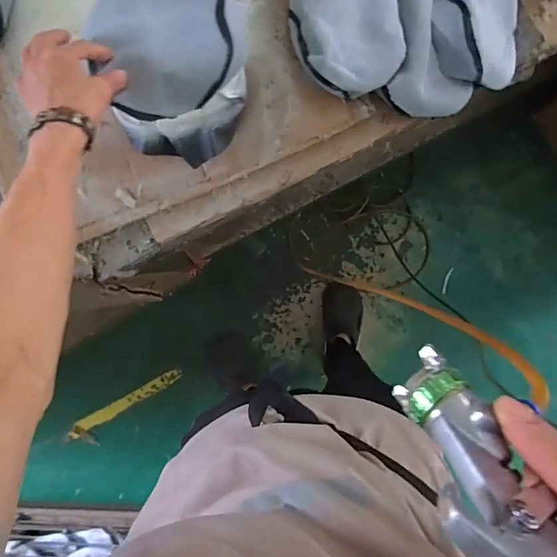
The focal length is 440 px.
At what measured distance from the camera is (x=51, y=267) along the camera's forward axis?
0.360 meters

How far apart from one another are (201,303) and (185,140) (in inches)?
34.12

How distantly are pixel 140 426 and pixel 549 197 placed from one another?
1.512 metres

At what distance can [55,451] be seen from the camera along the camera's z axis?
1454mm

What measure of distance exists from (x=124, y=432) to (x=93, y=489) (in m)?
0.184

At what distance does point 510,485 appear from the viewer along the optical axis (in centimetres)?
17.8

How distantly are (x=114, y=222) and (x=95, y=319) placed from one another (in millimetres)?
780

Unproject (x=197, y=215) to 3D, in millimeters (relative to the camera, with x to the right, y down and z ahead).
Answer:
(-134, -109, 726)

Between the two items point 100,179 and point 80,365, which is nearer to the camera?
point 100,179

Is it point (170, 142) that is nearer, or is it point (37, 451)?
point (170, 142)

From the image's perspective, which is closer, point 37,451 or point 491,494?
point 491,494

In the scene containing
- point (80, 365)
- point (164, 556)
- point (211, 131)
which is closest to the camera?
point (164, 556)

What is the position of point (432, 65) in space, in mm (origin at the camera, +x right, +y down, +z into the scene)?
(241, -337, 655)

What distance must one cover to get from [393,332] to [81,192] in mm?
1045

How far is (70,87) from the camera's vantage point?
0.439m

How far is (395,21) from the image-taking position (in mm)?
632

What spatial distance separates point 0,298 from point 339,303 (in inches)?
46.24

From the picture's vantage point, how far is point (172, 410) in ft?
4.874

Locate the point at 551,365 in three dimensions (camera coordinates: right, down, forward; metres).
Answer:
(0.881, 0.268, 1.462)

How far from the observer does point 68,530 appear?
4.280ft

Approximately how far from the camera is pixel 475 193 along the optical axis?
1510 millimetres

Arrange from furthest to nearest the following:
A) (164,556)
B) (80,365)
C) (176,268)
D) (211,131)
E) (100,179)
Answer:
(80,365), (176,268), (100,179), (211,131), (164,556)

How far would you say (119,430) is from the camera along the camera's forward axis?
148.1 cm
